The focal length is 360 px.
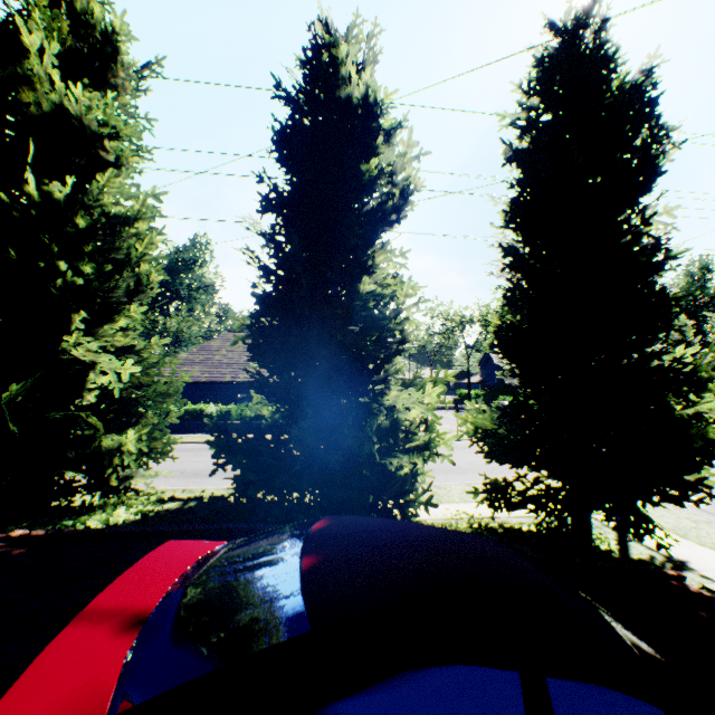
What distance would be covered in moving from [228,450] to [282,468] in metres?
1.11

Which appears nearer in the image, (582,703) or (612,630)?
(582,703)

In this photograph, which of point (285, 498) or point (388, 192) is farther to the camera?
point (388, 192)

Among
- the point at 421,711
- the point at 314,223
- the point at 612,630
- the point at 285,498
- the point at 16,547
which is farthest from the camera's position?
the point at 314,223

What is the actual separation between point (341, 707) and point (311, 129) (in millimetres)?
8375

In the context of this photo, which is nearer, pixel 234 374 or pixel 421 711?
pixel 421 711

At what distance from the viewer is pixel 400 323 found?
6.75 metres

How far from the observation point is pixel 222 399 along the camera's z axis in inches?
1052

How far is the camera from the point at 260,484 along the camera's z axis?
6246mm

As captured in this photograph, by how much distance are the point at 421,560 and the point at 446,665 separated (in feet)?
2.03

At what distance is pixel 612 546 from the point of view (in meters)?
7.94

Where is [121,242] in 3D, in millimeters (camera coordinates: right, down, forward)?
(-4781, -2317, 7234)

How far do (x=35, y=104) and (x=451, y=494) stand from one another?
1315cm

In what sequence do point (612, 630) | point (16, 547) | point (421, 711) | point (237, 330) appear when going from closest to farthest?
point (421, 711)
point (612, 630)
point (16, 547)
point (237, 330)

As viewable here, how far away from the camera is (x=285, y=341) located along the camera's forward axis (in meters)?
6.70

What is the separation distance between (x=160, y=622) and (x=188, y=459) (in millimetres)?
16084

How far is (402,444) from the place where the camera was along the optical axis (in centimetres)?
699

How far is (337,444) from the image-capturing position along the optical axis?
6.00 meters

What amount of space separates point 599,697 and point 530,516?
367 inches

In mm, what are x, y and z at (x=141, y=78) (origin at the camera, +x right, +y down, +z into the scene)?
(-5097, -6573, 8430)

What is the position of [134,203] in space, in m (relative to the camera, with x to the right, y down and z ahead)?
(-4.26, -2.94, 6.84)

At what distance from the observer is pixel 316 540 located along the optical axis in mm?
2234

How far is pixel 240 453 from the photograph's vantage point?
20.7 feet
